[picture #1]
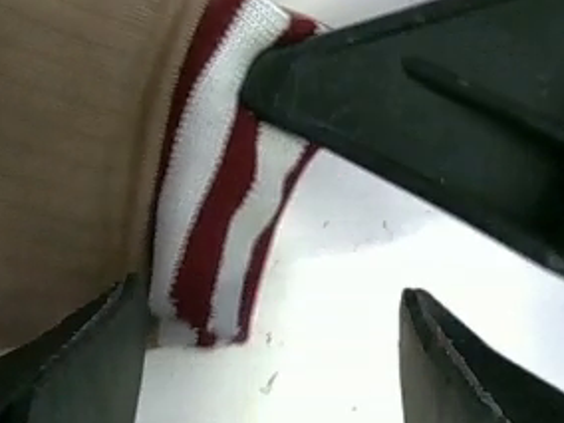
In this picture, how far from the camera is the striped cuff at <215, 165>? Approximately 17.0 cm
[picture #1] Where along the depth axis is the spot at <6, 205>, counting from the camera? Approximately 15.0 cm
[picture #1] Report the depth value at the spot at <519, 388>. Approximately 9.4 cm
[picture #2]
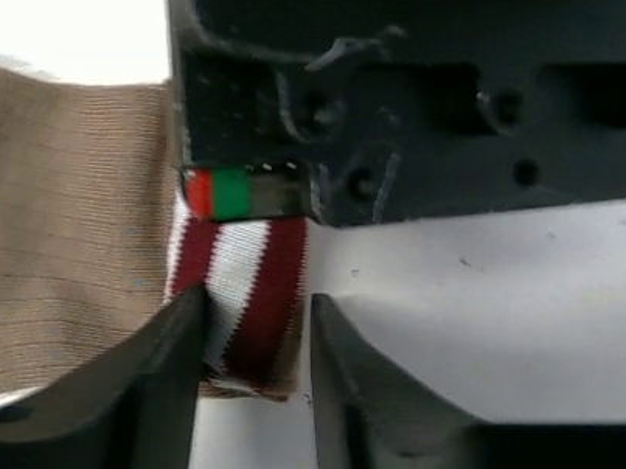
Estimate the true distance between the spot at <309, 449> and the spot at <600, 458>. Approximately 14.0 cm
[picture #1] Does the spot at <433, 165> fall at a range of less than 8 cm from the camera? No
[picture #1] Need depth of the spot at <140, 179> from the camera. Approximately 16.6 cm
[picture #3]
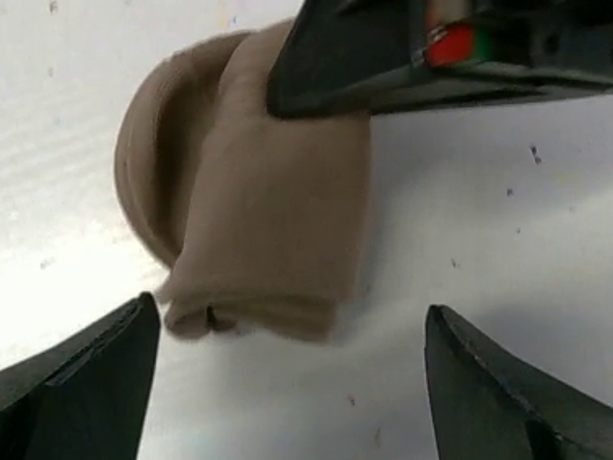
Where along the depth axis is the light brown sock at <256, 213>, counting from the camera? Approximately 16.9 cm
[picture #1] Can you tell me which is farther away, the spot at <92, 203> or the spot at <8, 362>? The spot at <92, 203>
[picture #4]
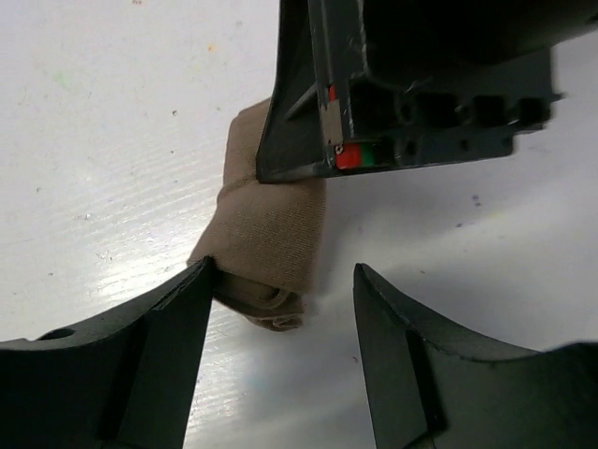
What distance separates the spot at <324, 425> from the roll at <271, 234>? Approximately 10.3 cm
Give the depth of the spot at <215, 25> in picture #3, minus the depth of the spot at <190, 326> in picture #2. 9.2 cm
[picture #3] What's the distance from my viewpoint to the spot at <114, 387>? Approximately 11.7 cm
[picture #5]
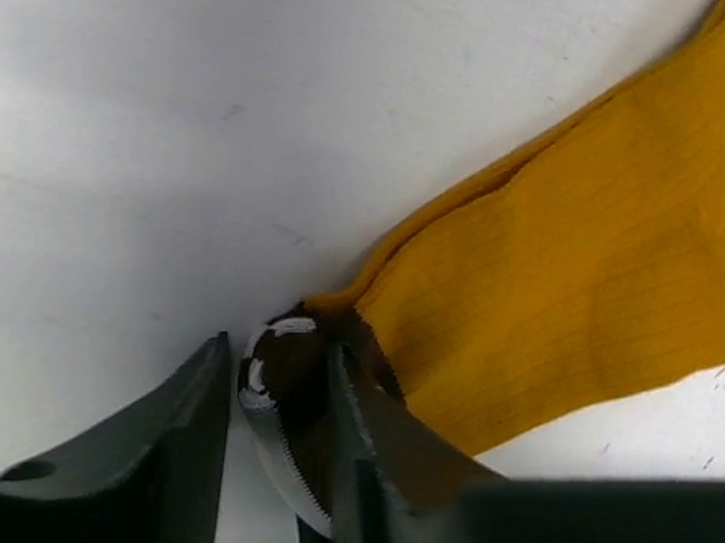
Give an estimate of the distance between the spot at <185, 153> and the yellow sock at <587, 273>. Approximately 11.4 cm
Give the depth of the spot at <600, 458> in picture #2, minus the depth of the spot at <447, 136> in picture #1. -12.8 cm
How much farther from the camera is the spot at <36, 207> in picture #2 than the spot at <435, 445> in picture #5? 7.5 cm
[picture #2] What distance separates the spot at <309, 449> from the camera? Approximately 16.5 cm
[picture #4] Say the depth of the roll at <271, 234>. Approximately 14.8 cm
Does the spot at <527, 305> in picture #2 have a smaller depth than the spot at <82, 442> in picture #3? No
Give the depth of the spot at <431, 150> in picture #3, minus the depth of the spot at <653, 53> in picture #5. 5.7 cm
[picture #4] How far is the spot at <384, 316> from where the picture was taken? Approximately 9.6 cm
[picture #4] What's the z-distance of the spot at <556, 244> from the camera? Approximately 18.6 cm
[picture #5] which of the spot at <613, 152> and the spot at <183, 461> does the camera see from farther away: The spot at <613, 152>
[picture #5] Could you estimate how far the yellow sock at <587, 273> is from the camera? Approximately 18.1 cm
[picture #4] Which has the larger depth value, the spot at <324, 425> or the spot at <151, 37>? The spot at <151, 37>
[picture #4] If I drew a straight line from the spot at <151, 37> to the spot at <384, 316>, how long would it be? Approximately 20.8 cm
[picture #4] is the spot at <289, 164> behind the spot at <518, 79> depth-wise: Yes
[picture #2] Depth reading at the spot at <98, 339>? Approximately 16.2 cm
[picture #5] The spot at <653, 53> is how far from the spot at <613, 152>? Approximately 2.4 cm
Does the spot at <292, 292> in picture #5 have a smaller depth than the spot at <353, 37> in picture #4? No
